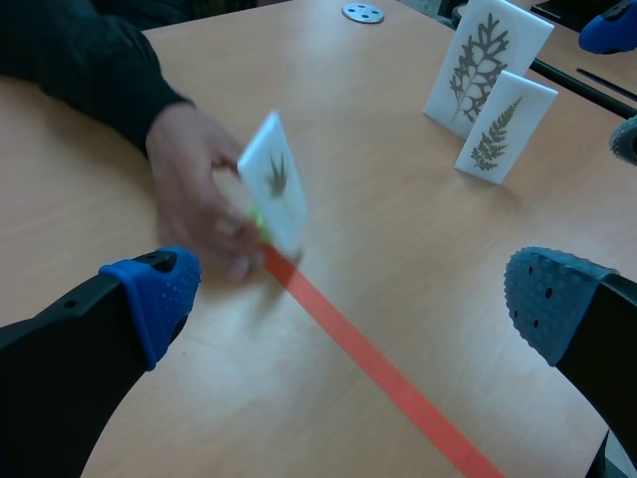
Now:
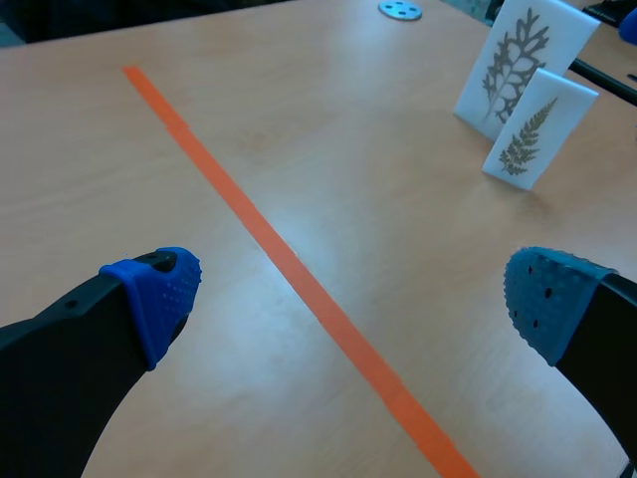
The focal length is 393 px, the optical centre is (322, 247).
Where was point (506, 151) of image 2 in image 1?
[477, 149]
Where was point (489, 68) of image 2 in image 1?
[455, 69]
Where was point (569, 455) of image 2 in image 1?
[559, 427]
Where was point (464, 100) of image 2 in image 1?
[432, 100]
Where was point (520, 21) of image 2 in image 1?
[481, 25]
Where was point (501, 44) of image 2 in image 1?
[465, 47]
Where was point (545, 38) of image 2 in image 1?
[506, 41]
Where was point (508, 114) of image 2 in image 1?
[475, 112]
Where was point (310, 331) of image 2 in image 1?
[310, 334]
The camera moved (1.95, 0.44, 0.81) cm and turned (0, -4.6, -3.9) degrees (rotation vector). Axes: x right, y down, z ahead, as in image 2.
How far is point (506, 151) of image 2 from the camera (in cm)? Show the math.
Match in image 1: (477, 149)
Lens distortion: small
With the camera's turn undone = (477, 149) rotated by (0, 4.6, 3.9) degrees = (521, 158)
Parallax in x = 521 − 506 = 15 px
Pixels from centre = 521 − 322 = 199 px
Depth = (focal length × move right − pixels from centre × move ahead) / parallax = (393 × 1.95 − 199 × 0.81) / 15 = (766.35 − 161.19) / 15 = 605.16 / 15 = 40.3 cm
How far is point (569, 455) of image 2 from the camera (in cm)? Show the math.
Match in image 1: (559, 427)
Lens distortion: small
With the camera's turn undone = (559, 427) rotated by (0, 4.6, 3.9) degrees = (590, 454)
Parallax in x = 590 − 569 = 21 px
Pixels from centre = 590 − 322 = 268 px
Depth = (focal length × move right − pixels from centre × move ahead) / parallax = (393 × 1.95 − 268 × 0.81) / 21 = (766.35 − 217.08) / 21 = 549.27 / 21 = 26.2 cm
